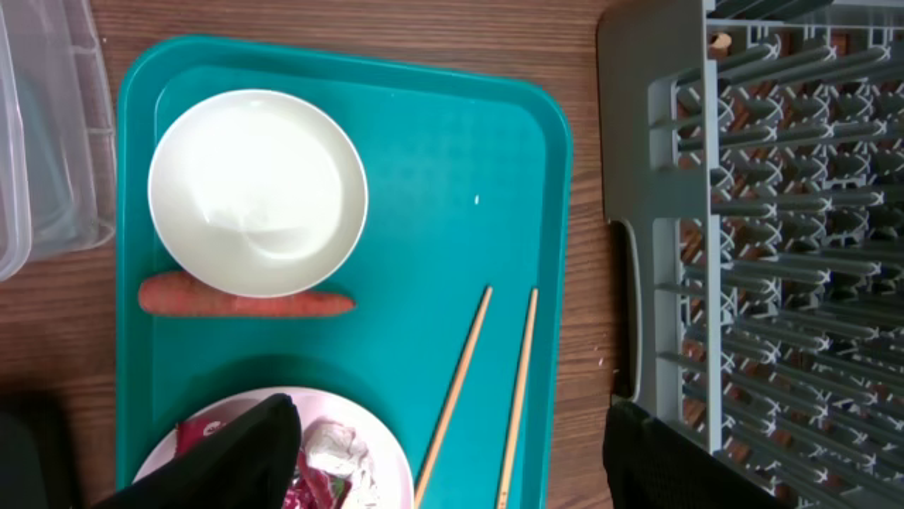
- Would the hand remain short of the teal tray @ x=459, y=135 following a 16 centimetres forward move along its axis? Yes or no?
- yes
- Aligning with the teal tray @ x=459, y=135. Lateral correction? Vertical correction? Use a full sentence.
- The planar move that aligns the end effector with the teal tray @ x=459, y=135 is 0.5 centimetres to the right and 0.2 centimetres up.
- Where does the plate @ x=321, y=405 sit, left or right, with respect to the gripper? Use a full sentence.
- The lateral correction needed for the plate @ x=321, y=405 is to the left.
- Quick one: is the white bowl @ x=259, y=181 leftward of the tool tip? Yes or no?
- yes
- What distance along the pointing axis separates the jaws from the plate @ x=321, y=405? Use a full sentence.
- Measured along the approach axis, the fingertips are short of the plate @ x=321, y=405 by 16.6 centimetres.
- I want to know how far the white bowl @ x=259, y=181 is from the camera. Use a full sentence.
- The z-distance from the camera to the white bowl @ x=259, y=181 is 29.7 centimetres.
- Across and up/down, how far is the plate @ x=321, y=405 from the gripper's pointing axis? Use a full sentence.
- In the gripper frame, pointing the fingers straight at the plate @ x=321, y=405 calls for a shift of 9.0 centimetres to the left and 15.8 centimetres down.
